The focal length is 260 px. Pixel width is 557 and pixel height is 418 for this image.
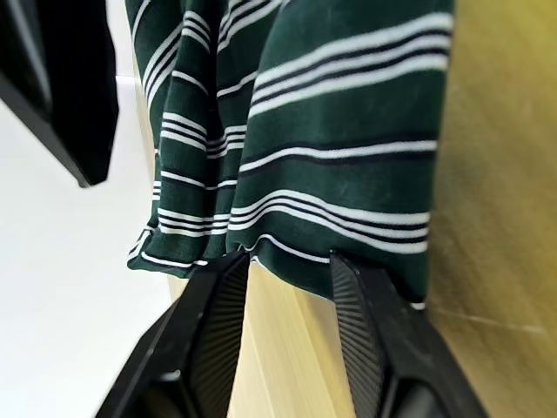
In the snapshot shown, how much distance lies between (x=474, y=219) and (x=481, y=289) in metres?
0.020

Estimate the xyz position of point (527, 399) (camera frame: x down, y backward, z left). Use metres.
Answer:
(0.045, -0.067, -0.064)

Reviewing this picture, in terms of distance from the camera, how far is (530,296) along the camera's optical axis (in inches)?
2.57

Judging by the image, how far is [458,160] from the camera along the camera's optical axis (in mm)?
73

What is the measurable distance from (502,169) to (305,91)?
0.059 meters

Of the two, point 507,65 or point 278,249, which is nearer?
point 507,65

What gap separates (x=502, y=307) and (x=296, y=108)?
85 mm

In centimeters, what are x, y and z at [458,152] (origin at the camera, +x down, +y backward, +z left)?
(-2.1, -7.3, -4.8)

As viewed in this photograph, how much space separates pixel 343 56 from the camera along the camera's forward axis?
0.074 metres

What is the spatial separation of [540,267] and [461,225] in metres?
0.019

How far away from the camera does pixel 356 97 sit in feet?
0.248

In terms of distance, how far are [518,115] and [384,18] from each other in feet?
0.134

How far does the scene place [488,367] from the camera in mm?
74

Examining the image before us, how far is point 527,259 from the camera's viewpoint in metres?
0.065

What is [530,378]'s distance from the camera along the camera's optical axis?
0.218 ft

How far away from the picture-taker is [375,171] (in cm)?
7.6

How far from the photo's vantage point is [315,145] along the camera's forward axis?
89 millimetres

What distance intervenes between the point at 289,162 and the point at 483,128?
59mm

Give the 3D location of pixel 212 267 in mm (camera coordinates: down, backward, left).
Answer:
(12, -77, 21)

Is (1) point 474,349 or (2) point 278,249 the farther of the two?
(2) point 278,249
